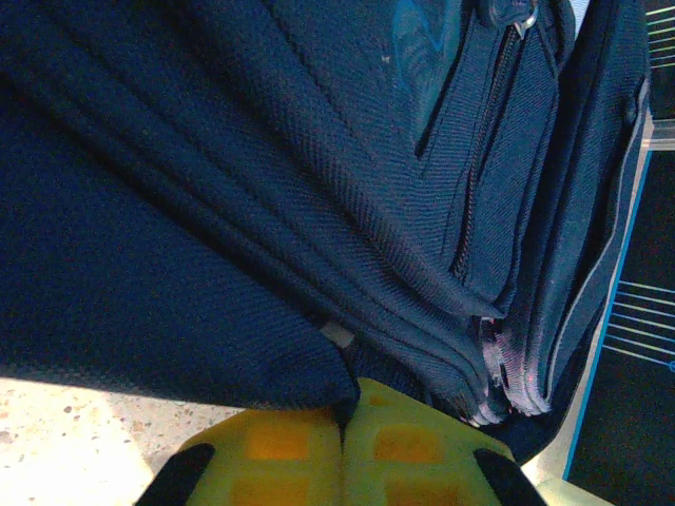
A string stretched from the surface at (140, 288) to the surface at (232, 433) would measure 3.0 centimetres.
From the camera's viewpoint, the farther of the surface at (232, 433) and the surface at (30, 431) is the surface at (30, 431).
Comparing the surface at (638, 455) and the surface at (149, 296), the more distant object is the surface at (638, 455).
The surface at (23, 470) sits 13.0 centimetres from the camera.
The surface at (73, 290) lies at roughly 6.8 centimetres from the camera.
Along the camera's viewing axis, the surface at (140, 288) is 7.3 centimetres out.
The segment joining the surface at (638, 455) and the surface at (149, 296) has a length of 79.5 centimetres.
